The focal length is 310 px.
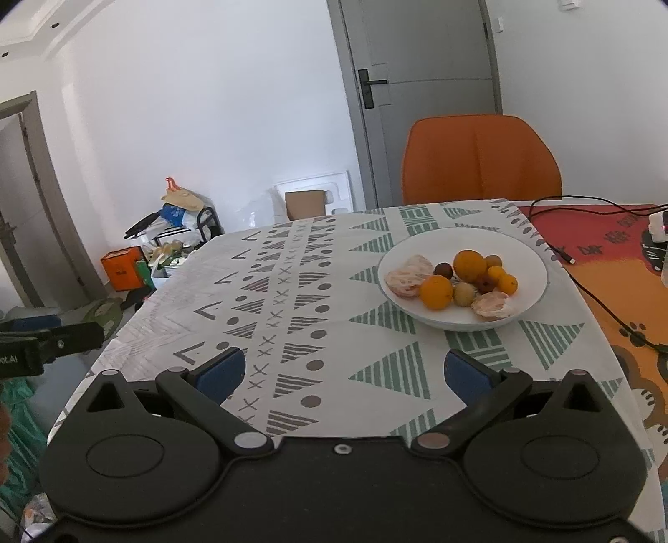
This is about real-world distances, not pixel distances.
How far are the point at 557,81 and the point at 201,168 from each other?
6.678 ft

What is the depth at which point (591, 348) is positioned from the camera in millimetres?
239

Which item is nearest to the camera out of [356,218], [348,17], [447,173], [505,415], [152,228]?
[505,415]

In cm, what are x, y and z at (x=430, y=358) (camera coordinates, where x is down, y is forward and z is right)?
(8.1, 29.4, 8.6)

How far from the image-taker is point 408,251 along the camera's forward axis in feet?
1.36

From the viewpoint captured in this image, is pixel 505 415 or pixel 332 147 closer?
pixel 505 415

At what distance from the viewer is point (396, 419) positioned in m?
0.24

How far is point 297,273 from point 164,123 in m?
1.91

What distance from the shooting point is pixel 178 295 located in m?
0.49

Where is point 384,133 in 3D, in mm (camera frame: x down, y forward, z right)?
(-810, 1621, 233)

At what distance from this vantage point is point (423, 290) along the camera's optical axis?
1.115ft

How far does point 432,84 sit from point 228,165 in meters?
1.32

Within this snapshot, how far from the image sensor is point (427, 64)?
4.513 feet

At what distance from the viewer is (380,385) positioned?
0.28 m

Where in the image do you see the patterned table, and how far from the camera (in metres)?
(292, 293), 0.436 metres

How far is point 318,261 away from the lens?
0.48 metres

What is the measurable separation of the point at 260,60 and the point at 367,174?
0.95 meters

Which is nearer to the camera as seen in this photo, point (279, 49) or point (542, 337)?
point (542, 337)
